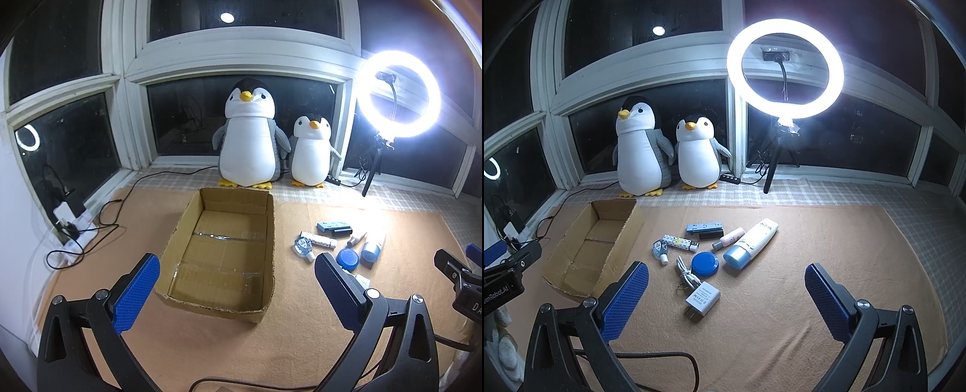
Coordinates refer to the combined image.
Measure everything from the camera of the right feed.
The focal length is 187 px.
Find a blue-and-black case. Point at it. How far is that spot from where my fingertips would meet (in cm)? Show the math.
Where the fingertips would meet: at (727, 260), depth ≈ 12.9 cm
Blue-and-black case: at (705, 228), depth ≈ 39.1 cm
Ahead = object depth − fingertip depth = 39.1 − 12.9 = 26.2 cm
Right of the fingertips ≈ -4.5 cm
Down from the fingertips ≈ 0.3 cm
Distance = √(ahead² + right² + down²) = √(26.2² + (-4.5)² + 0.3²) = 26.6 cm
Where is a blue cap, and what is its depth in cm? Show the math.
Pixel: (705, 264)
Edges: (691, 264), (718, 264)
Span in the image = 718 − 691 = 27 px
Physical span ≈ 4.9 cm
Distance = focal length × physical span ÷ span in the image = 187 × 4.9 ÷ 27 = 33.9 cm
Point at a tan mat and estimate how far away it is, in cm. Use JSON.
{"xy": [815, 241], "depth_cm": 37.1}
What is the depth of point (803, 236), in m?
0.385
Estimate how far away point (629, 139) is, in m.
0.438
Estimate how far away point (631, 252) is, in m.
0.359
